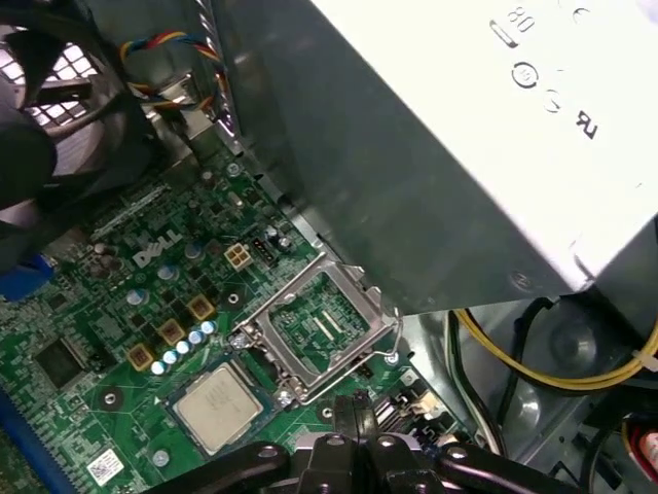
what is distance of the small square silver-grey cpu near (x=217, y=407) to the camera
[a] 4.1 inches
[b] 7.7 inches
[b] 7.7 inches
i need the depth for the point at (x=125, y=348)
[a] 7.9 inches
[b] 4.1 inches
[a] 7.9 inches
Depth estimate for the point at (x=277, y=462), please.
[a] 2.0 inches
[b] 7.2 inches
[c] 3.8 inches
[c] 3.8 inches
Can you tell how far the point at (x=421, y=221) is from the camera?
[a] 9.1 inches
[b] 4.6 inches
[b] 4.6 inches
In the actual world, the point at (x=172, y=382) is how far from the small square silver-grey cpu near (x=217, y=407)?
[a] 0.6 inches
[b] 1.9 inches
[c] 1.0 inches
[c] 1.0 inches
